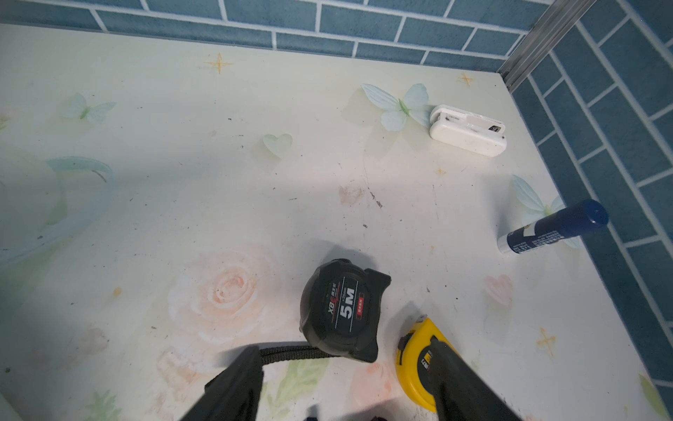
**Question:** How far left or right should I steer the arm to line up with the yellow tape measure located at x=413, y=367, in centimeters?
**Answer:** 5.9 centimeters to the right

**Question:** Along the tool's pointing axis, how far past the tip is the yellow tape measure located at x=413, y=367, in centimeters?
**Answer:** ~6.2 centimeters

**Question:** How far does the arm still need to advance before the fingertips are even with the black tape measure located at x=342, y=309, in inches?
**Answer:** ~3.0 inches

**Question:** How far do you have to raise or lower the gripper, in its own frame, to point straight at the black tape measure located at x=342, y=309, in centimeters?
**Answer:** 5.7 centimeters down

